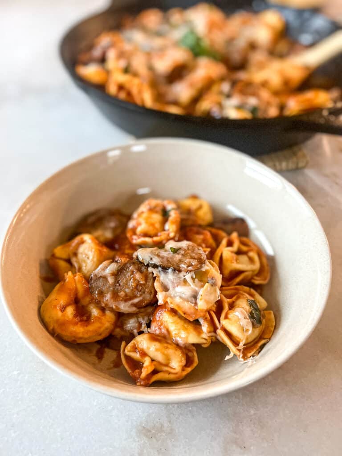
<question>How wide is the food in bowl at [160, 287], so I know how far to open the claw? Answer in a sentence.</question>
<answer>The true width of the food in bowl at [160, 287] is 0.118 m.</answer>
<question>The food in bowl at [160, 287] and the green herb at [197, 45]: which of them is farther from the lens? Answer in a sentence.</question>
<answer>Seen from the camera, of the food in bowl at [160, 287] and the green herb at [197, 45] the further one is the green herb.</answer>
